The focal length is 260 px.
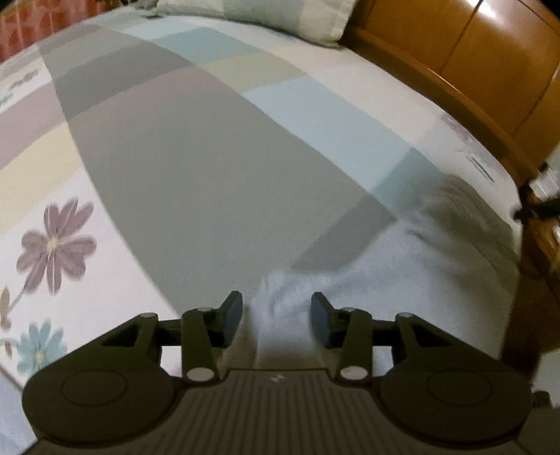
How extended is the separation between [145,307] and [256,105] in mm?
291

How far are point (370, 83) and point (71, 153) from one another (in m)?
0.557

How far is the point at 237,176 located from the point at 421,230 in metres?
0.209

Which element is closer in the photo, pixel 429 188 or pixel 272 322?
pixel 272 322

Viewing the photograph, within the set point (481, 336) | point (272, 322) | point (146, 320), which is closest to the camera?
point (146, 320)

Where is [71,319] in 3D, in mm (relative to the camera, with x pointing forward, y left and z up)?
(160, 174, -71)

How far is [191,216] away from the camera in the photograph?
0.229m

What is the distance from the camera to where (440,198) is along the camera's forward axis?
0.291m

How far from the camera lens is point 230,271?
0.212 metres

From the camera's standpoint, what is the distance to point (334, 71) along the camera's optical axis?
17.75 inches

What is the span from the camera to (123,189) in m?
0.228

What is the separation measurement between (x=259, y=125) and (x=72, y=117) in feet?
0.932

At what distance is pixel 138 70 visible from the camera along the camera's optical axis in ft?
1.115

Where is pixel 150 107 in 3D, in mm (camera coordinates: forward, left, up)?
(293, 173, 172)

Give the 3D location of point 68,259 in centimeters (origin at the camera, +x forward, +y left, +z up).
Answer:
(18.2, 19.3, -2.2)

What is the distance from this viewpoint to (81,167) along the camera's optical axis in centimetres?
22.9

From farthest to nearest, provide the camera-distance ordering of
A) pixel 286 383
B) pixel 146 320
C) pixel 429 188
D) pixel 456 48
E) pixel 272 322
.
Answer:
pixel 456 48, pixel 429 188, pixel 272 322, pixel 146 320, pixel 286 383

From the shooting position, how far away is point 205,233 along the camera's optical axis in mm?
224

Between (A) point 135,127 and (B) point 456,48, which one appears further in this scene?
(B) point 456,48

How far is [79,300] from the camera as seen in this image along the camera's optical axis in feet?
0.555

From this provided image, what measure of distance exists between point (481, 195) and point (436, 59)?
409 mm

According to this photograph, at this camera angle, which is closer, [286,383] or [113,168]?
[286,383]

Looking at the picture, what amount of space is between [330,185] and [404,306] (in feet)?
0.492
